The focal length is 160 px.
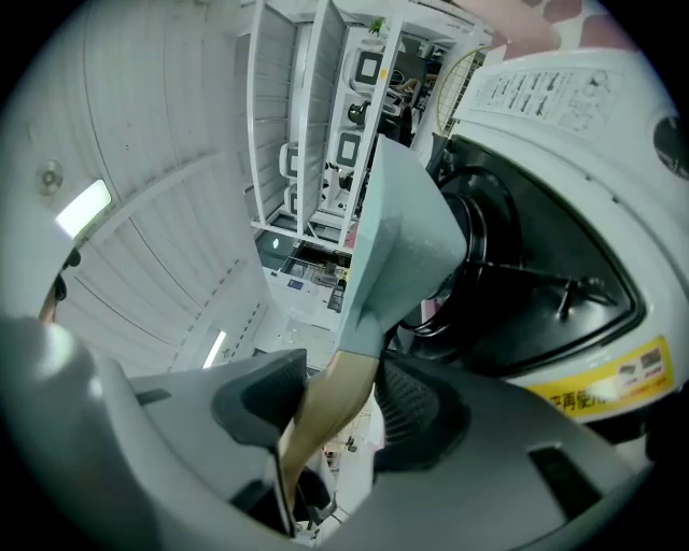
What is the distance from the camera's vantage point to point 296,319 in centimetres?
421.2

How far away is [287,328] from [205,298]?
2.23 metres

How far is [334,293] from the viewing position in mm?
4916

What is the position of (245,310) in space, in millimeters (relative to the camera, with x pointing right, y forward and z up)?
(-2401, 3652, -933)

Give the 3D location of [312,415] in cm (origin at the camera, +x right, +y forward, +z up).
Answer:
(-1.7, 7.5, -8.2)

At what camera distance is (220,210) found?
2.03 meters

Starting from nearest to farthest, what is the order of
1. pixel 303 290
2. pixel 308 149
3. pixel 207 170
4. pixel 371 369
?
pixel 371 369 → pixel 308 149 → pixel 207 170 → pixel 303 290

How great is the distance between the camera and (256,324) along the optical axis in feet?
13.19

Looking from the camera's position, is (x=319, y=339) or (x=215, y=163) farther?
(x=319, y=339)

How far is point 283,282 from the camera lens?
5004mm

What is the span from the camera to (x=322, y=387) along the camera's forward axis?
8.2cm

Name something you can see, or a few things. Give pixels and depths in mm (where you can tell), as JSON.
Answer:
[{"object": "black burner", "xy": [528, 279]}, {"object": "handle", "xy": [328, 415], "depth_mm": 74}, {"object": "pan", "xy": [405, 236]}]

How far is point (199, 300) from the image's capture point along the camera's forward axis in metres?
2.06

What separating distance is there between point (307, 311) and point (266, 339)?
1319 mm

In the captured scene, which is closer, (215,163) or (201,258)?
(215,163)

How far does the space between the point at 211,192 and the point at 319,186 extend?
154.9 centimetres

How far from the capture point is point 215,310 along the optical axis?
2269mm

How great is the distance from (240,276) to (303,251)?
137.25 inches
